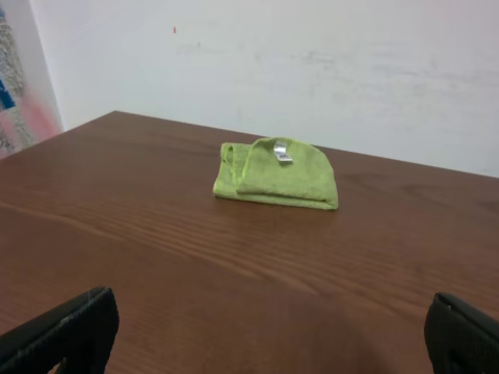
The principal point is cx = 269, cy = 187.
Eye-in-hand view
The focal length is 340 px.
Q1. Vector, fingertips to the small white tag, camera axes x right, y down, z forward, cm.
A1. (2.1, -7.7, 39.5)

